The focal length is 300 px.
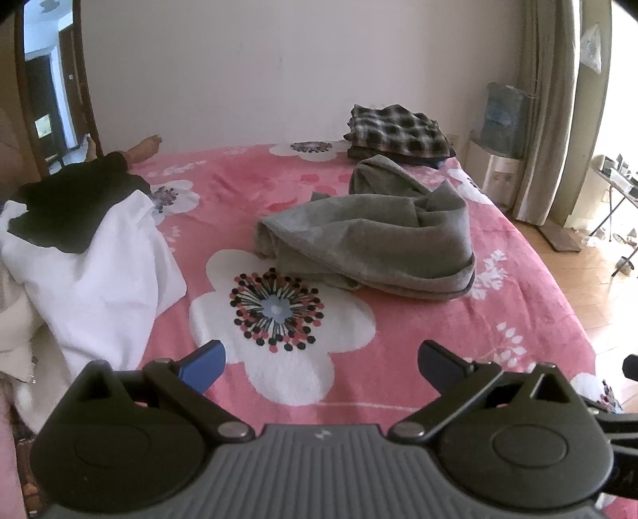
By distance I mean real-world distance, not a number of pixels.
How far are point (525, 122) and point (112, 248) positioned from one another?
181.4 cm

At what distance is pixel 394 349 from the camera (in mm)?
345

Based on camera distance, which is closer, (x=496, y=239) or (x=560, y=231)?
(x=496, y=239)

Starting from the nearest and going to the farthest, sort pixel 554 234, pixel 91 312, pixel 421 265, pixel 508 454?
pixel 508 454, pixel 91 312, pixel 421 265, pixel 554 234

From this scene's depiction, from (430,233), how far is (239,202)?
1.340ft

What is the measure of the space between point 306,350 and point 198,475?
311mm

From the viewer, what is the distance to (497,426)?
54 mm

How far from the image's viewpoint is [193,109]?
1.388m

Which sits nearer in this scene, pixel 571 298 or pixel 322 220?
pixel 322 220

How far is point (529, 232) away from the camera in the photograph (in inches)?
54.89

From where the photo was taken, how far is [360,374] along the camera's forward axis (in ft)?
1.063

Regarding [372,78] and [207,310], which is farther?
[372,78]

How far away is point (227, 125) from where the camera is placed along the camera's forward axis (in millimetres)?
1474

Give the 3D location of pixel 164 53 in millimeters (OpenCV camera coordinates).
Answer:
(-879, -1220, 1126)

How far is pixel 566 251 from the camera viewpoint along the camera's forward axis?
126.9 centimetres

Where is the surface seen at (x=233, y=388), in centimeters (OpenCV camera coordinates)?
(-10.0, 12.8, 30.6)

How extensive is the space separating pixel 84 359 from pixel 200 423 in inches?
12.10

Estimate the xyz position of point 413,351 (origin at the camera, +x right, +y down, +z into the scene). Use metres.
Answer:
(0.110, 0.093, 0.340)

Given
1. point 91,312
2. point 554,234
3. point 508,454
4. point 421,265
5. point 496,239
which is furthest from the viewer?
point 554,234

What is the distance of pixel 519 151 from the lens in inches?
51.37

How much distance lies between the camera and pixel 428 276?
0.365 m

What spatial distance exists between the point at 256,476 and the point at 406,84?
1.733m

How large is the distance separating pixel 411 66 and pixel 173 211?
142.8 cm
